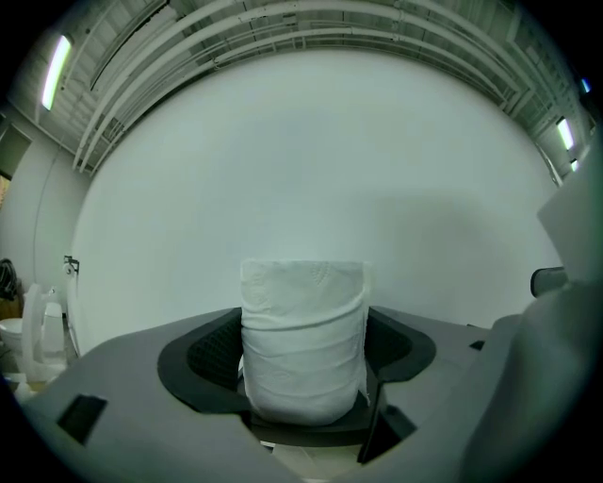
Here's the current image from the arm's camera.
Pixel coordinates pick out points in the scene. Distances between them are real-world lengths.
(1) How far is it from the point at (244, 233) over to the point at (301, 145)?
Solution: roughly 7.0 in
(2) how far the point at (417, 133) from the point at (430, 184)
Solution: roughly 5.1 in
(3) At what distance from the camera does the point at (244, 233) appear?
Solution: roughly 7.7 in
(4) distance from camera to the point at (231, 168)?
Solution: roughly 9.1 in
(5) Which sits in front relative to the camera, the point at (223, 252) or the point at (301, 145)?
Solution: the point at (223, 252)
(6) What's the camera's distance to the point at (417, 133)?
Solution: roughly 7.8 in
